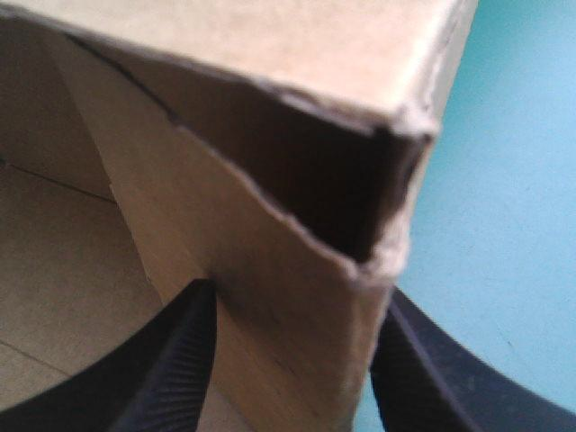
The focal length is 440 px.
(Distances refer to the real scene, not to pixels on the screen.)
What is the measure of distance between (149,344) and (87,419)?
25 millimetres

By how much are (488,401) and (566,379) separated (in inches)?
7.57

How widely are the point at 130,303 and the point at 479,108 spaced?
26.5 cm

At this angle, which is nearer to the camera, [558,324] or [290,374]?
[290,374]

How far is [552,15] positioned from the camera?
1.221 ft

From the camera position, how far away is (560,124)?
30.7 centimetres

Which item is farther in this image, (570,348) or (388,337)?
(570,348)

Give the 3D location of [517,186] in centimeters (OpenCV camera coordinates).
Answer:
(14.5, -0.5, 28.1)

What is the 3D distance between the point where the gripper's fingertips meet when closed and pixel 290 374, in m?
0.018

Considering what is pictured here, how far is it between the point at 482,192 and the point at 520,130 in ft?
0.201

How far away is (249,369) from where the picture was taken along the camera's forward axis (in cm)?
15.5

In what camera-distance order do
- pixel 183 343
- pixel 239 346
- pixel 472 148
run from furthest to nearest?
pixel 472 148 → pixel 239 346 → pixel 183 343

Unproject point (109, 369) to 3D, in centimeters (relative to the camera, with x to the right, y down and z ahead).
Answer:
(-3.0, 3.0, 7.6)

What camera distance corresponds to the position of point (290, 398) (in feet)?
0.447

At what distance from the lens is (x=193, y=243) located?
127 millimetres

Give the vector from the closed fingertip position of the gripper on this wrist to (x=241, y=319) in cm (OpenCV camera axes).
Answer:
(-1.5, 0.4, 0.8)

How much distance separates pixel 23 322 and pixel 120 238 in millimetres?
65

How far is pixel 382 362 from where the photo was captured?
0.344 ft

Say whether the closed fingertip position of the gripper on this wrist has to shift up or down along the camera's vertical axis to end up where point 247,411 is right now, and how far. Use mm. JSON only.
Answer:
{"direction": "down", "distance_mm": 65}

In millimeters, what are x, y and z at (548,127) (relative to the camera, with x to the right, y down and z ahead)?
(178, -46, 306)

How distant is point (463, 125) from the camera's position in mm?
311

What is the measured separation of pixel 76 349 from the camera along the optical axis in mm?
232

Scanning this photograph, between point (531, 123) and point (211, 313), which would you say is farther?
point (531, 123)

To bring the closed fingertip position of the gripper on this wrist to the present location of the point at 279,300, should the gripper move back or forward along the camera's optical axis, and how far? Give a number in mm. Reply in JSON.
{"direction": "back", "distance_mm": 21}

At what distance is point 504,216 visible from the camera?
270 millimetres

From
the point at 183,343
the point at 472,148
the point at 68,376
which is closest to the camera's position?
the point at 183,343

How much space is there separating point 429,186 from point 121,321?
0.653ft
